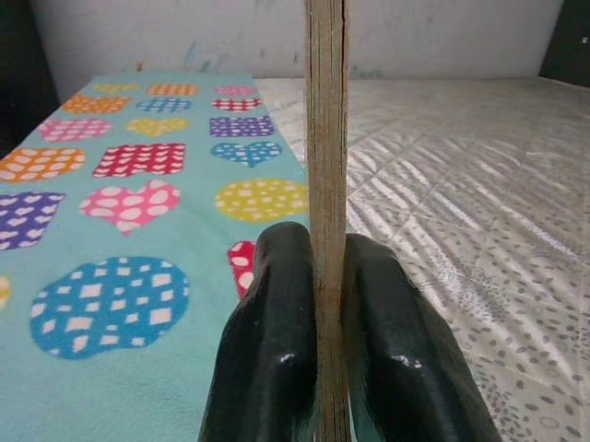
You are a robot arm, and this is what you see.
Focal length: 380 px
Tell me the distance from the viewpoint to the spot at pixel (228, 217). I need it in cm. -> roughly 45.2 centimetres
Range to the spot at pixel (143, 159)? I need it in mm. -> roughly 598 millimetres
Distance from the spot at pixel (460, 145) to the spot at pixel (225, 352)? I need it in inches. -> roughly 29.8 inches
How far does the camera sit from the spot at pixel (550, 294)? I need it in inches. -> roughly 13.9 inches
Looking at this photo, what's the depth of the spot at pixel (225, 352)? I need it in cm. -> roughly 6.5 centimetres
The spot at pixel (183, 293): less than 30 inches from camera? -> yes
